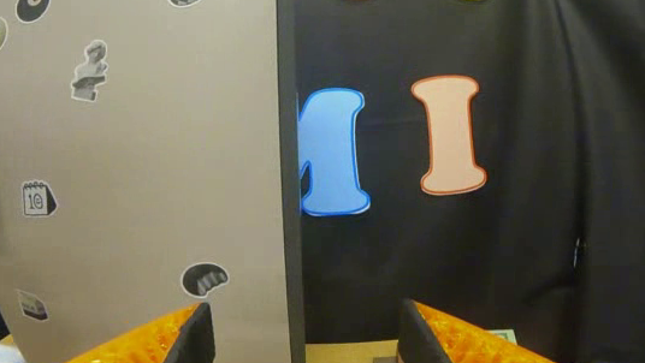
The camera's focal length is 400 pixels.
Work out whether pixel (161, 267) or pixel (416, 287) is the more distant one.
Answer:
pixel (416, 287)
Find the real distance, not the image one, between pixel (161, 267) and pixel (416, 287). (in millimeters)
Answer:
approximately 740 millimetres
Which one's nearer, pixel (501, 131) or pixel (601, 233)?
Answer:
pixel (601, 233)
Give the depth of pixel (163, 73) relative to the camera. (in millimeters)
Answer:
approximately 321 millimetres
